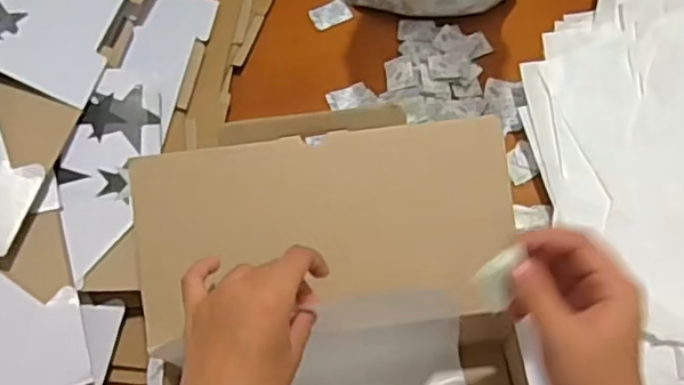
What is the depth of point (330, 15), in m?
0.719
